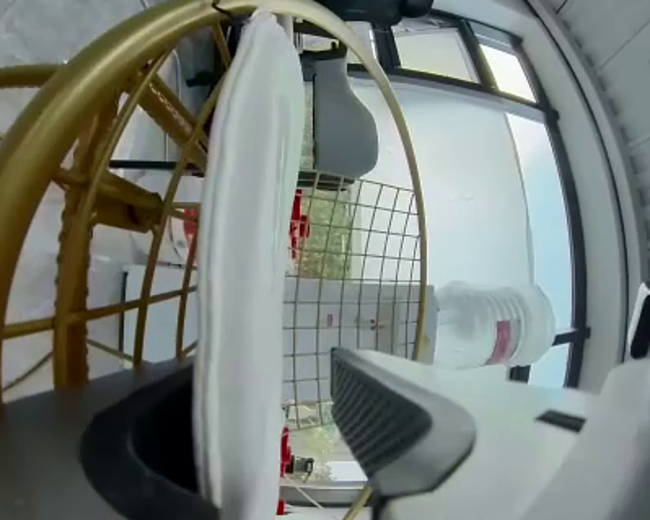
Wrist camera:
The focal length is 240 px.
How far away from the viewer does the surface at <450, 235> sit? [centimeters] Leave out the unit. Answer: 139.5
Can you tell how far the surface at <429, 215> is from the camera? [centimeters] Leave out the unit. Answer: 139.5
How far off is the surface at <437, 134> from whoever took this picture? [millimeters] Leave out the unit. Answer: 1467
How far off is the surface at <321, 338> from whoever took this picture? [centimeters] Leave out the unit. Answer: 52.6
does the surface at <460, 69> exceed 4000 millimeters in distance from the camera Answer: No.
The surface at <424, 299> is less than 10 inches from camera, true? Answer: No.
